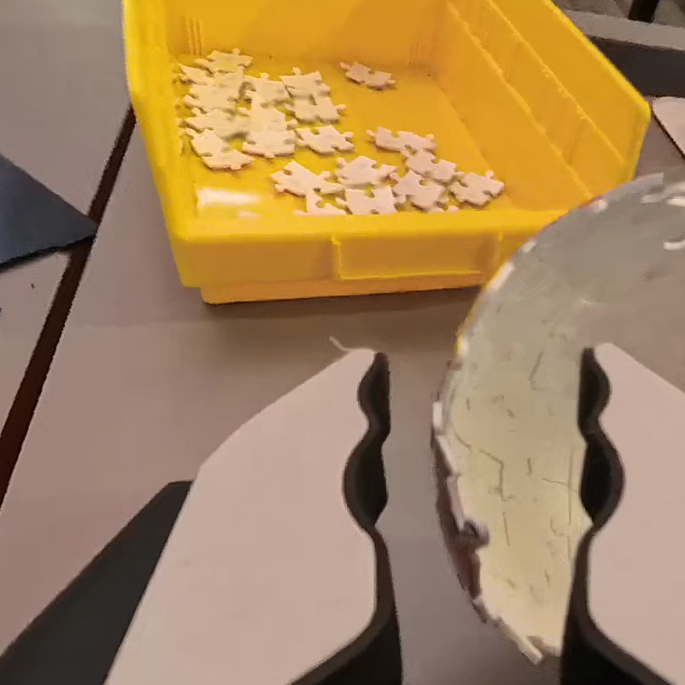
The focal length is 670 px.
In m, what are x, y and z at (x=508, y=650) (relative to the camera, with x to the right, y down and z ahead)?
(0.057, 0.107, 0.216)

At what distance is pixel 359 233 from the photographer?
0.980ft

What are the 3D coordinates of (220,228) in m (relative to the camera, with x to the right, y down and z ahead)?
(-0.044, -0.043, 0.292)

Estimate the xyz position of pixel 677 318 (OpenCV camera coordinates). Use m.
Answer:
(0.095, -0.007, 0.176)

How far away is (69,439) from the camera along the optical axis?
280 millimetres

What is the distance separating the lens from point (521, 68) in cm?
40.3

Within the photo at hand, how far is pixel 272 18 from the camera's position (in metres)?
0.51

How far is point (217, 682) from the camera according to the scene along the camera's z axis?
0.07m

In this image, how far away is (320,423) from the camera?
4.15 inches

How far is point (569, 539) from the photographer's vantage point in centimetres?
17.6

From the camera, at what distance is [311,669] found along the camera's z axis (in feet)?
0.22

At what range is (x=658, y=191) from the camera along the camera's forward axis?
0.15m
